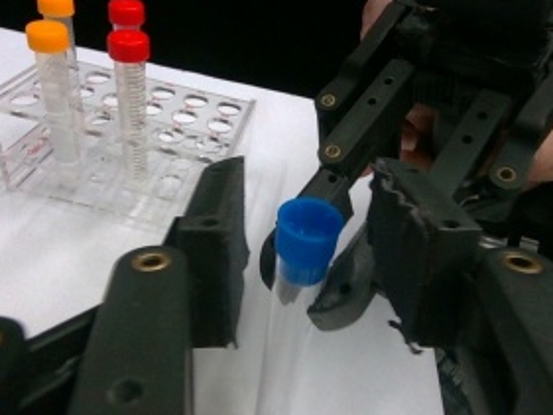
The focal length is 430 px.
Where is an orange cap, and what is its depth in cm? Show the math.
Position in the image: (48, 38)
Edges: (47, 20), (47, 52)
Size in pixels = 52 - 20 = 32 px
Real size ≈ 1.8 cm
Depth = focal length × real size / size in pixels = 430 × 1.8 / 32 = 24.2 cm
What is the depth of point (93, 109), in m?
0.272
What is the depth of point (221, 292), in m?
0.077
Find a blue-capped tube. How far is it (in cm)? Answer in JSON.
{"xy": [307, 223], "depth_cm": 10.8}
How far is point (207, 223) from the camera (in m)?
0.077
